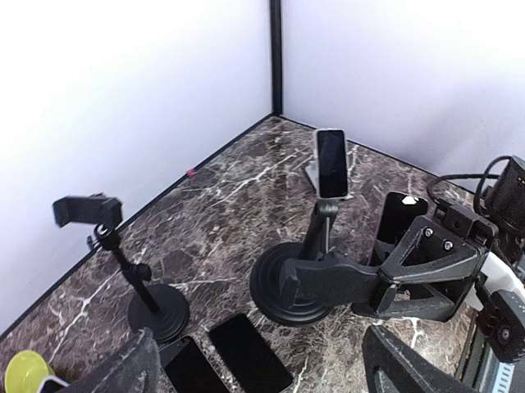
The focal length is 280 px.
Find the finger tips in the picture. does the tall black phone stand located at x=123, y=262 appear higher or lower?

higher

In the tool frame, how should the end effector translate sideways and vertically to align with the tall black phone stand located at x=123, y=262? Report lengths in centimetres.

17.3cm to the left and 12.2cm down

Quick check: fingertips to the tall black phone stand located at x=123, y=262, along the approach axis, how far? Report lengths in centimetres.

20.2cm

